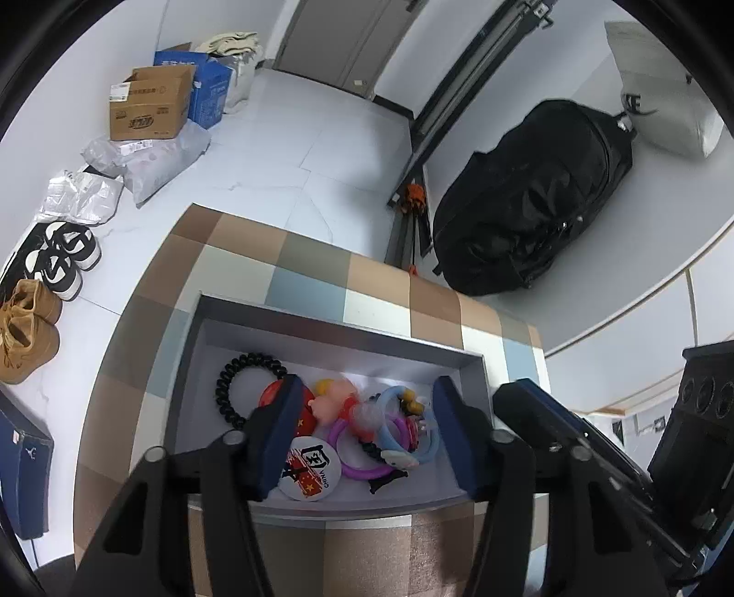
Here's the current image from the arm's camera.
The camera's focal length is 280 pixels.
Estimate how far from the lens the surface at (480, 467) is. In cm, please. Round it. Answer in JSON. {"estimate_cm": 6}
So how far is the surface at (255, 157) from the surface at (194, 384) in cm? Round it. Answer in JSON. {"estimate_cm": 106}
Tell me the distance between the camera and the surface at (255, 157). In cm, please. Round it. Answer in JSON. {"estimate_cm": 91}
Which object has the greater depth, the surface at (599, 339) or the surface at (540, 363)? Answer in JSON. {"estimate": "surface at (599, 339)"}
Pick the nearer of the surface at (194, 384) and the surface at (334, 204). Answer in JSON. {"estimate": "surface at (194, 384)"}
